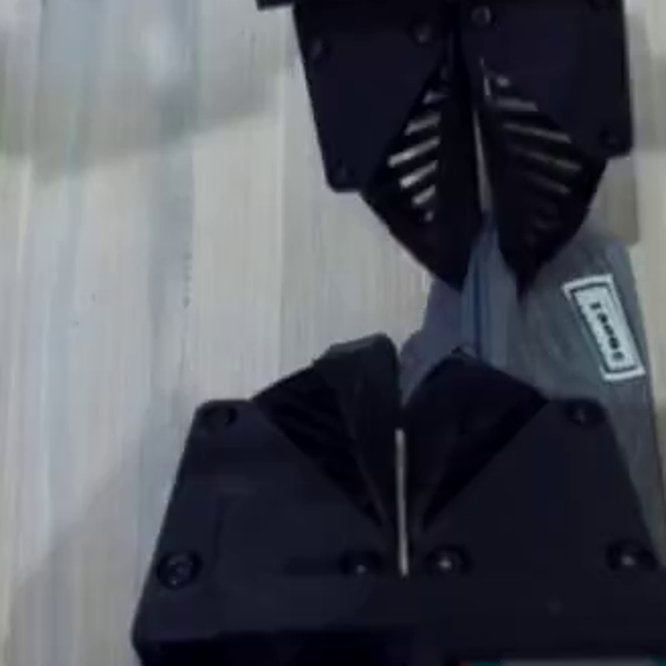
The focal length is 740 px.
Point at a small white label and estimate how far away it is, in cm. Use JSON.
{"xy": [592, 292], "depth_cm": 24.9}
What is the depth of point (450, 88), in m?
0.21
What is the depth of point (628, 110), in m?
0.20
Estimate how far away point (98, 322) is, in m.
0.35
